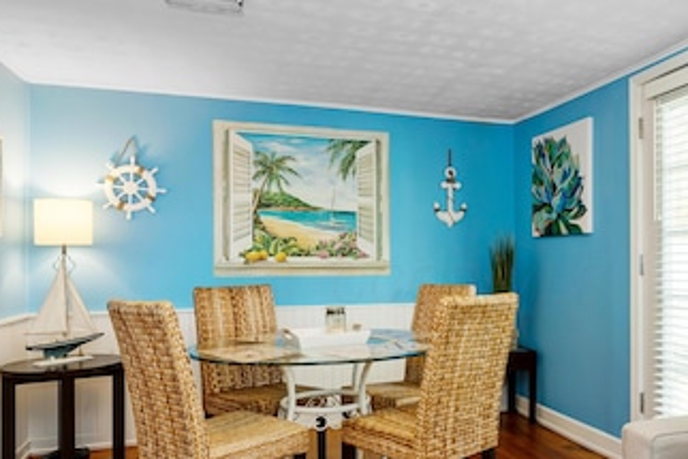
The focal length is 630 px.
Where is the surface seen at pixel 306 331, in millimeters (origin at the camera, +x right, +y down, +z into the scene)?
(-159, 507, 3118)

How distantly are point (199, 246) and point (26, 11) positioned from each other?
5.67ft

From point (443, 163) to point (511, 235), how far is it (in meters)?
0.79

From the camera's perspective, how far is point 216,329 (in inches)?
146

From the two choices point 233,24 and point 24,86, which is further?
point 24,86

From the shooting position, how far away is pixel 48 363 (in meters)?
3.57

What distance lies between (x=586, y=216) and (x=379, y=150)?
64.4 inches

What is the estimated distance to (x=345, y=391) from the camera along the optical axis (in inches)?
122

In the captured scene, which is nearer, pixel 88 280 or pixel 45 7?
pixel 45 7

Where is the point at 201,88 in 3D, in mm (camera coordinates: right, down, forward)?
(-857, -886, 4389)

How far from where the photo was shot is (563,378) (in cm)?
409

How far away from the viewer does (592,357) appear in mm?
3746

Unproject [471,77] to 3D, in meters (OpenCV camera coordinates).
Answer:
(0.80, -0.93, 3.87)

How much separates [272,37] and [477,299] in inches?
70.2

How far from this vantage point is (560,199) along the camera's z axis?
13.7 feet

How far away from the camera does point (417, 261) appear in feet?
15.7

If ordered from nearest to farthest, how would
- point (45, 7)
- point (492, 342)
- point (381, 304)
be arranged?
point (492, 342), point (45, 7), point (381, 304)

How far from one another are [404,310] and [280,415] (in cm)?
180

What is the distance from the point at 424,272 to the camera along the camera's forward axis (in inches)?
188

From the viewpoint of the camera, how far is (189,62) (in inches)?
151

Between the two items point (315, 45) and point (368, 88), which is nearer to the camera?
point (315, 45)

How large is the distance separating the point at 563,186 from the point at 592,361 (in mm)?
1214

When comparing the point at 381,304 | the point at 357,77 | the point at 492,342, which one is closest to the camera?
the point at 492,342
